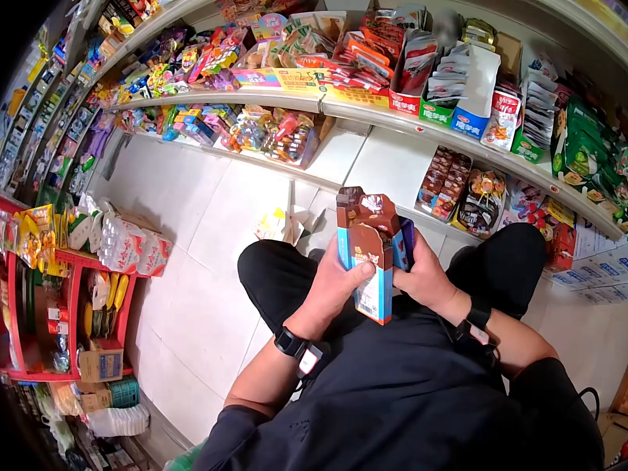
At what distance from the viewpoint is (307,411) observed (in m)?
0.216

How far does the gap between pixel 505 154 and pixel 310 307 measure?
48.7 centimetres

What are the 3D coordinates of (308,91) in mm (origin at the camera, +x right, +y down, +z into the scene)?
(-25, -361, 531)

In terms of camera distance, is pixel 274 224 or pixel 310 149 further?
pixel 274 224

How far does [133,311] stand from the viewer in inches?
49.46

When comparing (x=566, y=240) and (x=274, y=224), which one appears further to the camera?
(x=274, y=224)

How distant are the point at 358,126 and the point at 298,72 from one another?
18.09 inches

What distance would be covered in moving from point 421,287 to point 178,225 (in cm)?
142.8

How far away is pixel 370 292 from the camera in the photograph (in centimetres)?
33.4

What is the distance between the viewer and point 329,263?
1.173 feet

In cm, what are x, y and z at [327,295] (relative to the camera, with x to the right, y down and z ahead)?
(1.8, 8.6, 33.9)

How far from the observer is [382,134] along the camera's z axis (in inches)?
33.09

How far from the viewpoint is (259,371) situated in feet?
1.091

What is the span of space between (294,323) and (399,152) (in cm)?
69.5

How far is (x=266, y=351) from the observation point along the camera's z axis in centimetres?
35.3

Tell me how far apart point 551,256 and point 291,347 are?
2.900ft

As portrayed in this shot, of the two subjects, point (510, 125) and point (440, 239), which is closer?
point (510, 125)

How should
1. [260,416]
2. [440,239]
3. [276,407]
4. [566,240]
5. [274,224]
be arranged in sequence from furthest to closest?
[274,224] → [440,239] → [566,240] → [276,407] → [260,416]

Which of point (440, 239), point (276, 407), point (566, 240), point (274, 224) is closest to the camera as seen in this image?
point (276, 407)

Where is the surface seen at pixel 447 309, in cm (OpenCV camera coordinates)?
(19.3, 10.9, 30.2)

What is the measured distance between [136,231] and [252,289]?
975 millimetres

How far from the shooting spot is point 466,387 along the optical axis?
0.205 meters

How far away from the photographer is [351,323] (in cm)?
41.4
